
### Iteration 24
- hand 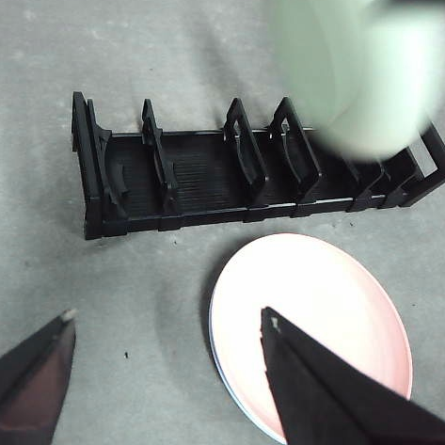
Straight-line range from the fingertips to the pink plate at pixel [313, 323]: 0.345 metres.

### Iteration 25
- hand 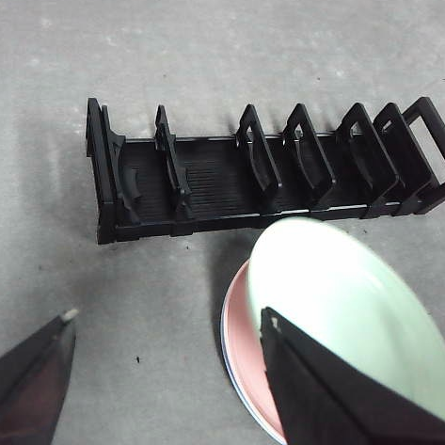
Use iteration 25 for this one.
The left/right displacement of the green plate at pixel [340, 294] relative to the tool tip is 0.156 metres right.
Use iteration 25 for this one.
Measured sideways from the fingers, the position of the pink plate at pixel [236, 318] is 0.062 metres right.
